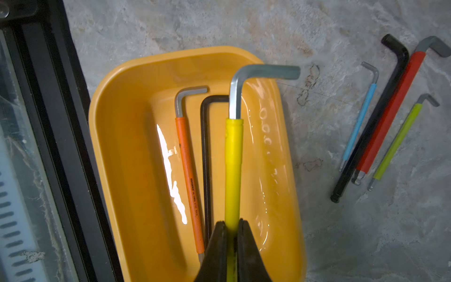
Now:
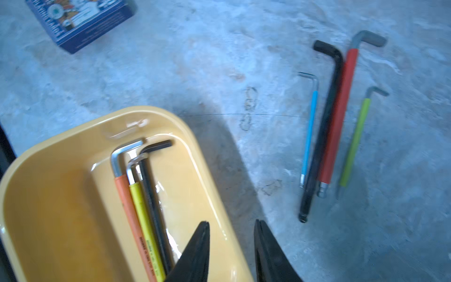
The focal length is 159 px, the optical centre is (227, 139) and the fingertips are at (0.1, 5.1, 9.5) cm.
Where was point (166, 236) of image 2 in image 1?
[211, 184]
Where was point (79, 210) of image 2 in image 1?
[140, 140]
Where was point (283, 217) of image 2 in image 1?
[316, 194]
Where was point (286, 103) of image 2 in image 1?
[344, 89]
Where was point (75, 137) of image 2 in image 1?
[155, 65]
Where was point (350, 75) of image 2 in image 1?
[411, 77]
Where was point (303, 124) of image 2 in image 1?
[355, 114]
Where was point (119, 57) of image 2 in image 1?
[198, 0]
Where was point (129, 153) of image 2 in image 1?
[190, 98]
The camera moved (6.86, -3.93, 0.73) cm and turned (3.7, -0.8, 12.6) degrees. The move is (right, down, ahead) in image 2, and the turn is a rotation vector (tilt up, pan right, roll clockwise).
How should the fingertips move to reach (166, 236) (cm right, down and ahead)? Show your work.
In image 1: (211, 184)
Lens distortion: small
Without the rotation = (211, 184) rotated by (-3.7, 0.8, -12.6) degrees = (224, 197)
Parallax in x = 224 - 166 = 58 px
Pixels from centre = 224 - 227 = -3 px
Depth = (focal length * move right - pixels from centre * move ahead) / parallax = (159 * 6.86 - (-3) * 0.73) / 58 = (1090.74 - (-2.19)) / 58 = 1092.93 / 58 = 18.8 cm
Right of the camera ≈ -7.3 cm
Down from the camera ≈ 10.7 cm
Offset = (right, down, depth) - fingertips = (-7.3, 10.7, 18.8) - (0.1, 5.1, 9.5) = (-7.4, 5.6, 9.3) cm
Would the fingertips close on that exact spot? no
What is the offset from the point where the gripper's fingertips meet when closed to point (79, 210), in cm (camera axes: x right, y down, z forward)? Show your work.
In image 1: (140, 140)
Lens distortion: small
Without the rotation = (140, 140) rotated by (-3.7, 0.8, -12.6) degrees = (146, 169)
Parallax in x = 146 - 79 = 67 px
Pixels from centre = 146 - 227 = -81 px
Depth = (focal length * move right - pixels from centre * move ahead) / parallax = (159 * 6.86 - (-81) * 0.73) / 67 = (1090.74 - (-59.13)) / 67 = 1149.87 / 67 = 17.2 cm
Right of the camera ≈ -16.2 cm
Down from the camera ≈ 7.2 cm
Offset = (right, down, depth) - fingertips = (-16.2, 7.2, 17.2) - (0.1, 5.1, 9.5) = (-16.3, 2.1, 7.7) cm
Would the fingertips close on that exact spot? no
